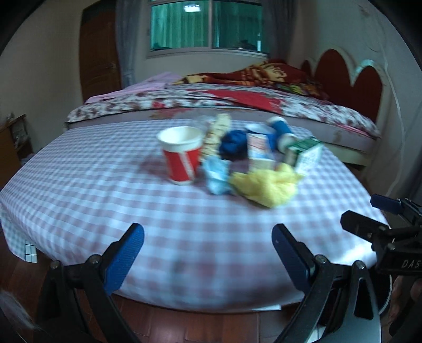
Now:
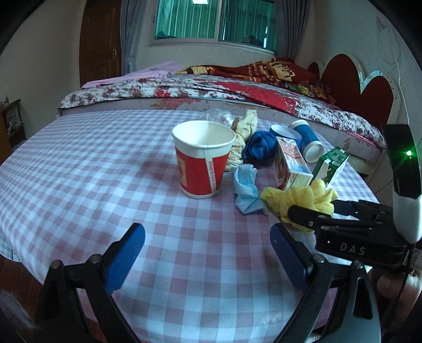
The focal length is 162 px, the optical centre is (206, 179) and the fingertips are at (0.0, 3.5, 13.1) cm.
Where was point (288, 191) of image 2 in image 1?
[251, 174]
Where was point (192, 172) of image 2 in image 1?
[174, 165]
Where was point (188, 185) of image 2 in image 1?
[172, 174]
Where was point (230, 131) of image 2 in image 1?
[199, 132]
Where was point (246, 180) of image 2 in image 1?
[214, 167]
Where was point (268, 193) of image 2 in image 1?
[235, 177]
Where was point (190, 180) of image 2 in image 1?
[173, 171]
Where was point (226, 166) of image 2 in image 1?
[201, 159]
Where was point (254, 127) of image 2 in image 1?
[228, 128]
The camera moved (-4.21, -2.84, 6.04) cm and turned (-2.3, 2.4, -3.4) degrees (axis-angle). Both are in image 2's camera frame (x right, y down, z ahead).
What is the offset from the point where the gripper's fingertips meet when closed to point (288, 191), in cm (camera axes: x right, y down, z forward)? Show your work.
Same point in image 1: (251, 174)
Lens distortion: too large to triangulate
Estimated depth ≈ 16.4 cm
Right of the camera ≈ 9.1 cm
Down from the camera ≈ 1.3 cm
Offset = (right, down, depth) - fingertips = (9.1, 1.3, 16.4) - (0.0, 3.5, 13.1) = (9.1, -2.2, 3.3) cm
Would closing now pinch that exact spot? no
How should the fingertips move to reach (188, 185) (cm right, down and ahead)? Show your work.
Same point in image 1: (172, 174)
Lens distortion: small
With the camera's turn undone = (172, 174) rotated by (2.3, -2.4, 3.4) degrees = (165, 165)
Shift in x = 165 - 188 = -23 px
Pixels from centre = 165 - 206 = -41 px
Depth = (focal length × move right - pixels from centre × move ahead) / shift = (162 × (-4.21) - (-41) × 6.04) / (-23) = (-682.02 - (-247.64)) / (-23) = -434.38 / (-23) = 18.9 cm
Right of the camera = (x - centre x) × depth / focal length = (188 - 206) × 18.9 / 162 = -2.1 cm
Down from the camera = (y - centre y) × depth / focal length = (185 - 179) × 18.9 / 162 = 0.7 cm
Offset = (right, down, depth) - fingertips = (-2.1, 0.7, 18.9) - (0.0, 3.5, 13.1) = (-2.1, -2.8, 5.8) cm
Would closing now pinch that exact spot? no
